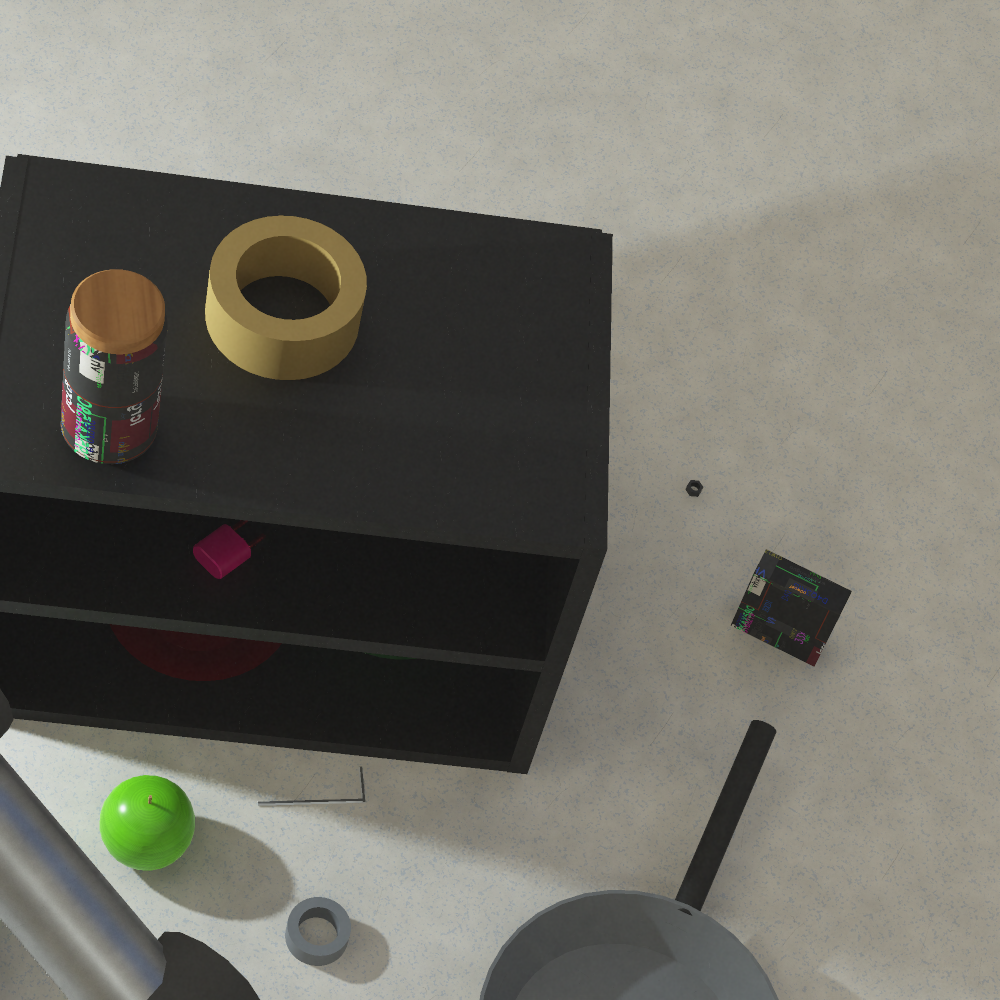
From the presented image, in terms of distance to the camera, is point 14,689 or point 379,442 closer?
point 379,442

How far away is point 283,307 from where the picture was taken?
2.075m

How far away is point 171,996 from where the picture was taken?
5.933ft

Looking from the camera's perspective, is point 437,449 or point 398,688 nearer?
point 437,449

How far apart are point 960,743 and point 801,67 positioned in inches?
29.52

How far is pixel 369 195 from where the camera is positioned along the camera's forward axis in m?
2.590

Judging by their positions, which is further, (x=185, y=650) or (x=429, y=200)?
(x=429, y=200)

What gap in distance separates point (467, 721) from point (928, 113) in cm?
85.7

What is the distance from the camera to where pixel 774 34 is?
9.133 ft

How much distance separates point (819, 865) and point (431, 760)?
326mm

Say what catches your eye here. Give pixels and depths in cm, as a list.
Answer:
- plug [224,549]: 212.2 cm

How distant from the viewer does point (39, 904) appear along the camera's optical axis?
180.1 centimetres

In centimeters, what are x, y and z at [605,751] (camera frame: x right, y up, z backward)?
(8.6, -20.6, -230.9)

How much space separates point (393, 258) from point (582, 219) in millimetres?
529

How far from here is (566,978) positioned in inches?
86.16

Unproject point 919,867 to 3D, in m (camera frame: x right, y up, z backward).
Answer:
(0.342, -0.300, -2.296)

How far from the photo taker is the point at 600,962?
2200 mm

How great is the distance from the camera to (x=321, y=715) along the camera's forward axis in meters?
2.267
